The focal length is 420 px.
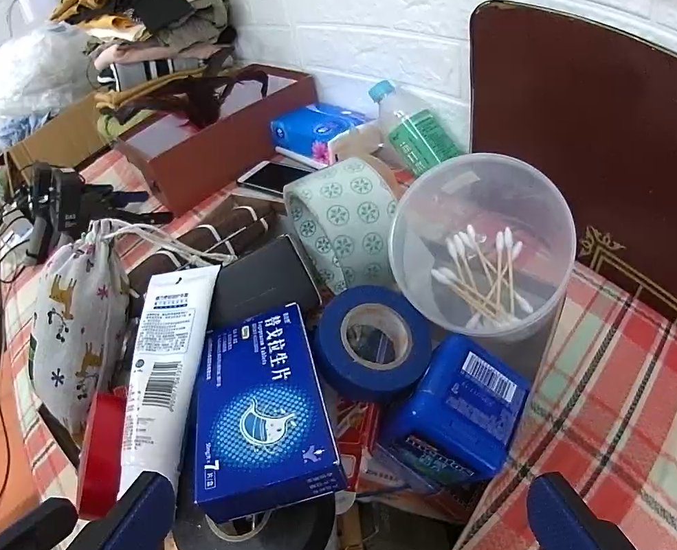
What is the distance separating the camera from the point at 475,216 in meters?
0.23

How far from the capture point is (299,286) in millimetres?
224

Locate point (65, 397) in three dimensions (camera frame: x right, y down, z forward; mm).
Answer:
(-170, 68, 213)

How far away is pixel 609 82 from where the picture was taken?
276 mm

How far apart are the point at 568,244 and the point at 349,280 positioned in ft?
0.38

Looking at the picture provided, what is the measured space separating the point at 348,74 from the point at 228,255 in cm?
38.6

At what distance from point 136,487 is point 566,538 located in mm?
105

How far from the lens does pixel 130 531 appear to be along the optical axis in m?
0.07

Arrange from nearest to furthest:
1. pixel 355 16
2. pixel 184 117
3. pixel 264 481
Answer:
pixel 264 481, pixel 355 16, pixel 184 117

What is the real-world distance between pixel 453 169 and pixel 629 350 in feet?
0.85

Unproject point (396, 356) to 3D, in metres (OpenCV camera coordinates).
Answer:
(0.027, 0.038, 0.194)

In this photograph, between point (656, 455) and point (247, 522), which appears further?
point (656, 455)

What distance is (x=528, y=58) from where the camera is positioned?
325 mm

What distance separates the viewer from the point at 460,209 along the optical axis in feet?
0.74

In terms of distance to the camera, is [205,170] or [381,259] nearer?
[381,259]

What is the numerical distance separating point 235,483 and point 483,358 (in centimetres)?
12.6

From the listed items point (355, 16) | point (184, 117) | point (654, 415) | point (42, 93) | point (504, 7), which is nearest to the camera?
point (654, 415)

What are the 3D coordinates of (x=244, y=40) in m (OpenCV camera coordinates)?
(-0.172, -0.439, 0.680)

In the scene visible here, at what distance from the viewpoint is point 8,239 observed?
659 mm

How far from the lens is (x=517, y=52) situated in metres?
0.33

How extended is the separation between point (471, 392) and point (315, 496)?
8.6cm

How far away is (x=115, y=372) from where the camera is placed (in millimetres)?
236

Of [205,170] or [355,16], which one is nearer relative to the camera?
[355,16]
